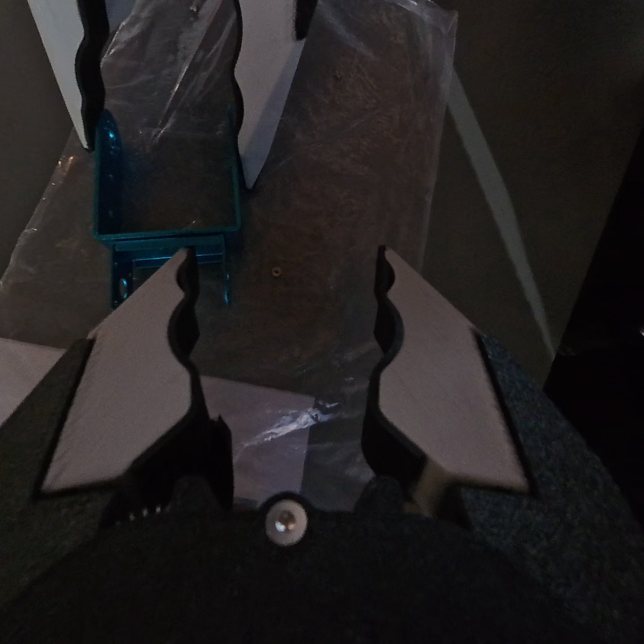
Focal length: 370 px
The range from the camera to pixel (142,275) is 15.3 centimeters.
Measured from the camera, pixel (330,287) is 16.8 centimeters away.
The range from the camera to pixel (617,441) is 17.8 centimeters.
